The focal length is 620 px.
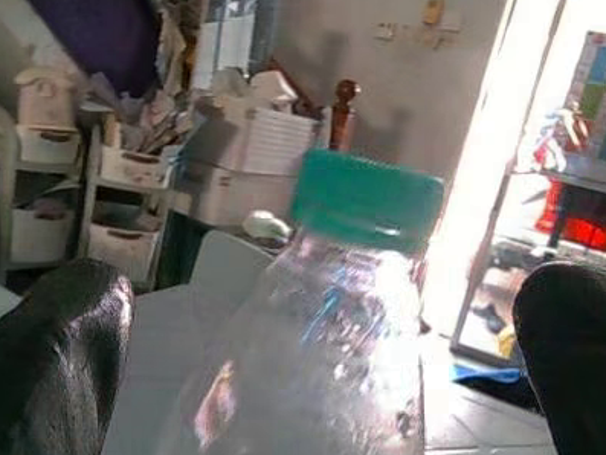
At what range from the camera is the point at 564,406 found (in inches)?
3.38

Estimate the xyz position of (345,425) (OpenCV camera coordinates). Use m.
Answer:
(0.008, 0.038, 0.117)

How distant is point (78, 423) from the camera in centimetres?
7.5

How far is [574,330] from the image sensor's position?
0.09m

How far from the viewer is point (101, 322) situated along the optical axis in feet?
0.28

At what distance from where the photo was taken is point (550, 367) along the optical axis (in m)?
0.09

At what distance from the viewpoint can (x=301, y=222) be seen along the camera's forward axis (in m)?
0.13

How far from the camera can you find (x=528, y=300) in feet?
0.33

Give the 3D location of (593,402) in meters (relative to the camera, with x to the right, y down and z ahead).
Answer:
(0.037, 0.022, 0.079)

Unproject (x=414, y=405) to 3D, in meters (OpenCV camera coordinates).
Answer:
(0.023, 0.037, 0.128)

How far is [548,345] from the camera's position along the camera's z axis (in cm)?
9.1

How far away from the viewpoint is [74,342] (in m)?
0.07
